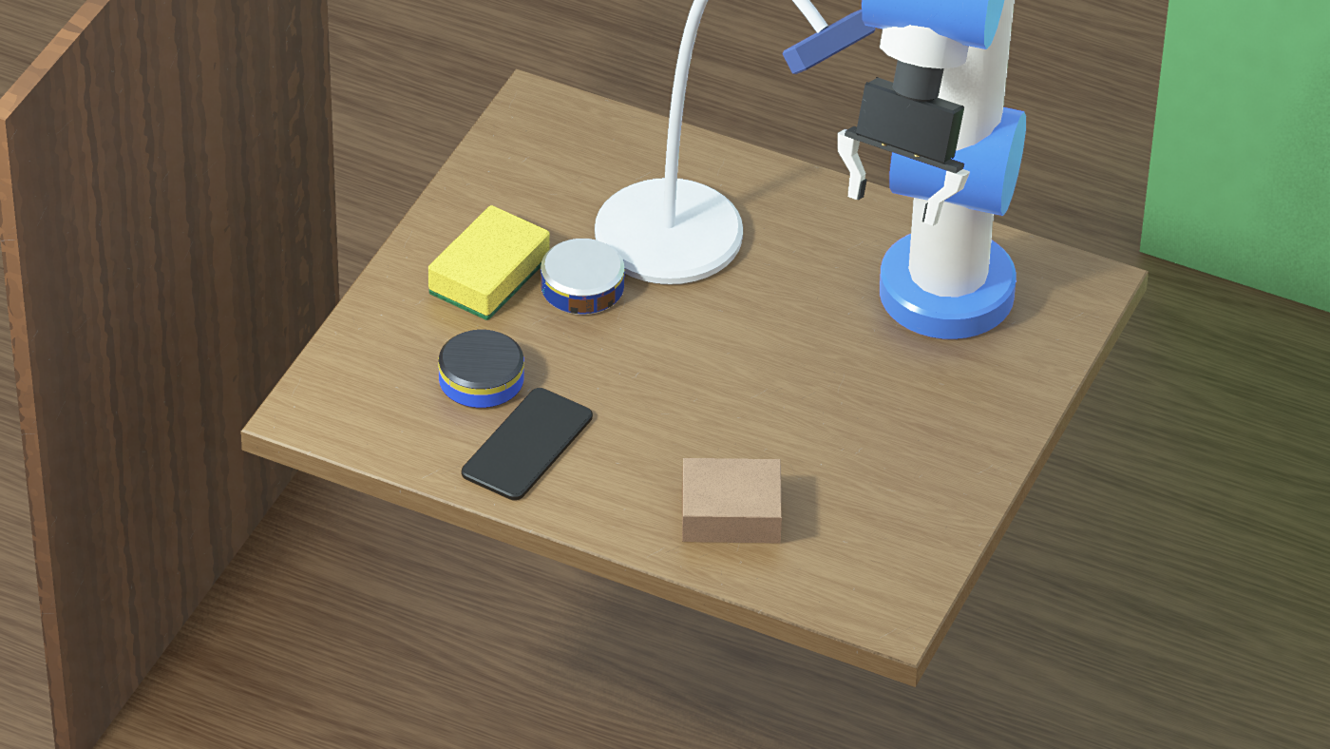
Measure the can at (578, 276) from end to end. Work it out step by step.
Physical span ≈ 8.4 cm
Edges: (541, 276), (623, 276)
Span in the image = 623 - 541 = 82 px
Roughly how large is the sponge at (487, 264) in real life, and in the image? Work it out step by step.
Physical span ≈ 12.1 cm
Edges: (449, 303), (529, 223)
Span in the image = √((529 - 449)² + (303 - 223)²) = 113 px
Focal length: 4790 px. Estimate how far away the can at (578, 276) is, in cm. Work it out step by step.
Distance from the camera = focal length · physical span / span in the image = 4790 · 8.4 / 82 = 490.7 cm
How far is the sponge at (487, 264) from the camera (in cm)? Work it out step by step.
Distance from the camera = focal length · physical span / span in the image = 4790 · 12.1 / 113 = 512.9 cm
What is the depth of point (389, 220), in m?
5.891
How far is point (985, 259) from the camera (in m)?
4.836
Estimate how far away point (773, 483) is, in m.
4.648
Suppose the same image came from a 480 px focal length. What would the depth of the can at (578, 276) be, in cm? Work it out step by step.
Distance from the camera = focal length · physical span / span in the image = 480 · 8.4 / 82 = 49.2 cm
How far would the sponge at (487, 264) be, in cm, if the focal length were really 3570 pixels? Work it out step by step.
Distance from the camera = focal length · physical span / span in the image = 3570 · 12.1 / 113 = 382.3 cm
